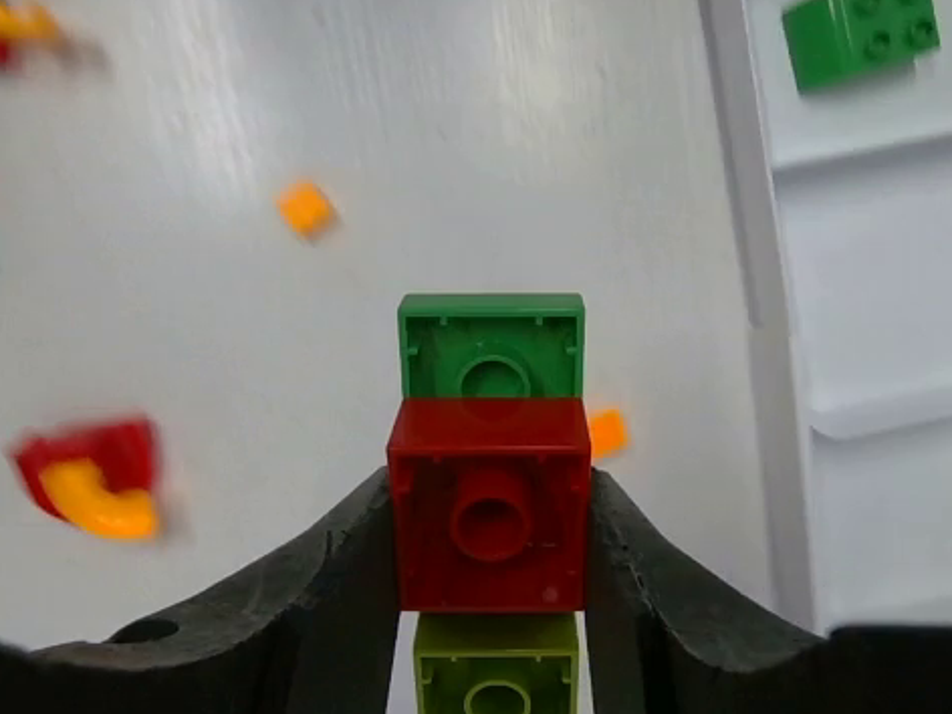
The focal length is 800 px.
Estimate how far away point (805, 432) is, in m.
0.29
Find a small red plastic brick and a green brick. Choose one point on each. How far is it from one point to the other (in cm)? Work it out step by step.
Small red plastic brick: at (491, 474), depth ≈ 12.8 cm
Green brick: at (495, 674), depth ≈ 15.1 cm
Difference across the image ≈ 4.1 cm
Depth difference = 15.1 - 12.8 = 2.3 cm
Straight-line distance = sqrt(difference across the image^2 + depth difference^2) = sqrt(4.1^2 + 2.3^2) = 4.7 cm
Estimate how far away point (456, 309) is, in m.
0.14
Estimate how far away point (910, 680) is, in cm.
3.2
